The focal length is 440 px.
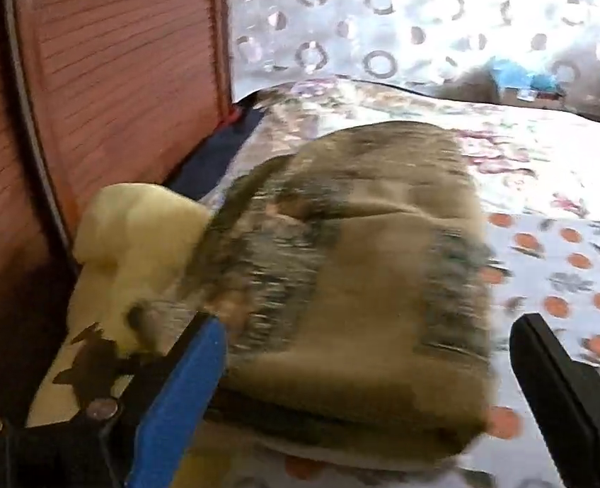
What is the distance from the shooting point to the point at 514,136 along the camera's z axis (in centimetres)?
103.2

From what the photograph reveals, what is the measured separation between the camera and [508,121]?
111.2 centimetres

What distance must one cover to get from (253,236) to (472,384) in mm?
153

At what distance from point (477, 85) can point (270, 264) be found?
1860 mm

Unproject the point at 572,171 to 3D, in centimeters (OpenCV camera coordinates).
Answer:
(62.7, -16.1, 86.5)

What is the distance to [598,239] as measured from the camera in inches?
11.52

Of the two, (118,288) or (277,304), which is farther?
(118,288)

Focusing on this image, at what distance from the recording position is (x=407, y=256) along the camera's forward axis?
0.770ft

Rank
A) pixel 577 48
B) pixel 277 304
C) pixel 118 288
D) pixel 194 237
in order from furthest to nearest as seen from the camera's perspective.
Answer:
pixel 577 48, pixel 194 237, pixel 118 288, pixel 277 304

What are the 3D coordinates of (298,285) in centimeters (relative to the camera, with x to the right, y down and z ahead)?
(-0.1, 2.2, 23.0)

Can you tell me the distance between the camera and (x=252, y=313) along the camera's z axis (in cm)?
21.5

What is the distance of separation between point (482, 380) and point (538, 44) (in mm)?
1951

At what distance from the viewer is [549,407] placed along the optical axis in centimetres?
8.0

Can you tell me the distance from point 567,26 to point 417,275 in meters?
1.938

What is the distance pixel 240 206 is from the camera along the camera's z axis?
11.73 inches

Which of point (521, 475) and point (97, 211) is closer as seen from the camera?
point (521, 475)

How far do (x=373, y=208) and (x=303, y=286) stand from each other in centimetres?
7.6

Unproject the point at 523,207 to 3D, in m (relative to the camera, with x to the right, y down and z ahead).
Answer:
(0.423, -0.066, 0.755)

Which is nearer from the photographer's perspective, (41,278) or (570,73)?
(41,278)

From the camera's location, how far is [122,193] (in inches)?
16.77

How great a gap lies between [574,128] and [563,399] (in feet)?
4.290

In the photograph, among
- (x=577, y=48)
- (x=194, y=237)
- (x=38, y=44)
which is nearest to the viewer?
(x=194, y=237)

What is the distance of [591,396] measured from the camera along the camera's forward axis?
0.230 feet
